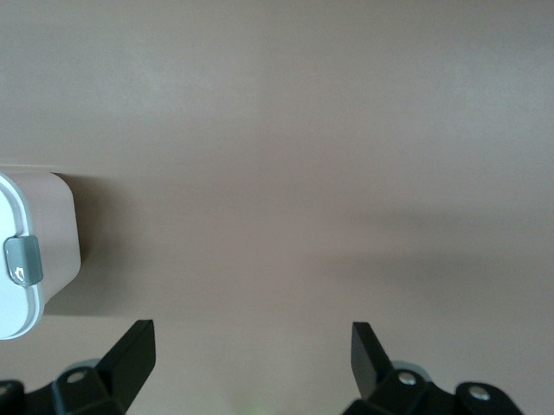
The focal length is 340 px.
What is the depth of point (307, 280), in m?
0.578
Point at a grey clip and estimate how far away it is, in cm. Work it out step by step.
Pixel: (24, 260)
Opposite edges: (19, 236), (27, 287)
Size in pixels = √((27 - 19)² + (287 - 236)²) = 52 px
True size ≈ 6.7 cm
Depth = focal length · true size / size in pixels = 340 · 6.7 / 52 = 43.8 cm
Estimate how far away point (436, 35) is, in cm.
48.7
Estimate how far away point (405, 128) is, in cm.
51.7
